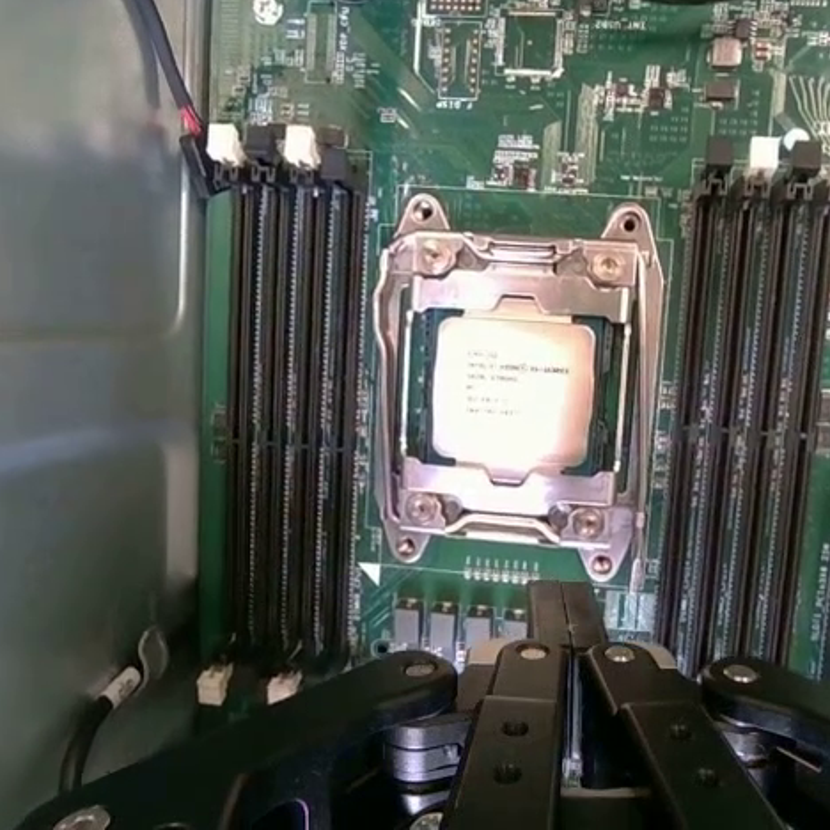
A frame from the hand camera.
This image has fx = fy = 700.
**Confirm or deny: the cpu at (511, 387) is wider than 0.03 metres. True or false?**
True.

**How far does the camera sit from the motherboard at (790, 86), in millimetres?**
~181 millimetres.

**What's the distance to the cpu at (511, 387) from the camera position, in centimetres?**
~18.8 centimetres.

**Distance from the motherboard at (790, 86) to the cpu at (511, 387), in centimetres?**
~10.8 centimetres.

